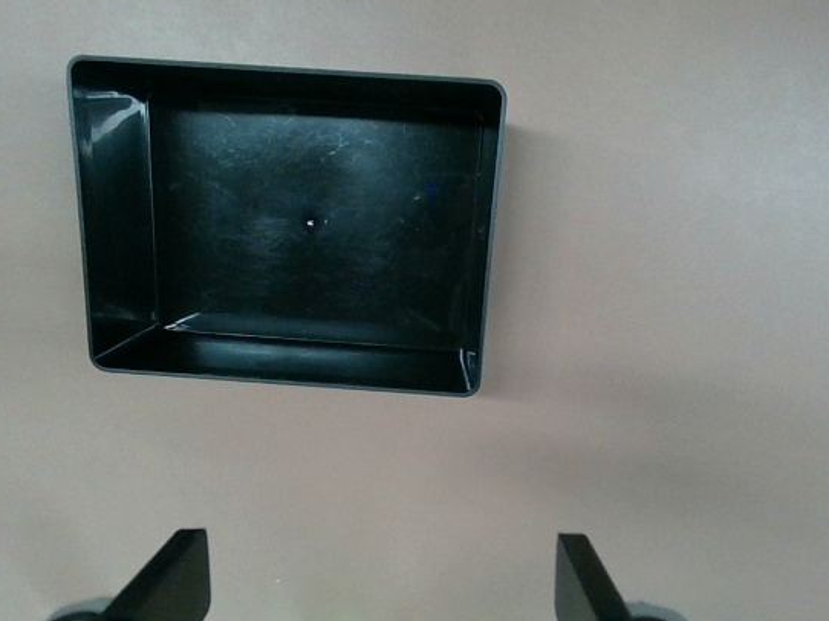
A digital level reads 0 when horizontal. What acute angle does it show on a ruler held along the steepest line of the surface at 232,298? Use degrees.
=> 1°.
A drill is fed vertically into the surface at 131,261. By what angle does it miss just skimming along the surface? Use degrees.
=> 5°.
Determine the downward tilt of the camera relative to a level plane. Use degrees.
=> 78°.
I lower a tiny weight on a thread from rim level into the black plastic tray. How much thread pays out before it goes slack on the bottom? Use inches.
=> 3.9 inches.
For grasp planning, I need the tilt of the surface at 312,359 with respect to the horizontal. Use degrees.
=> 87°.
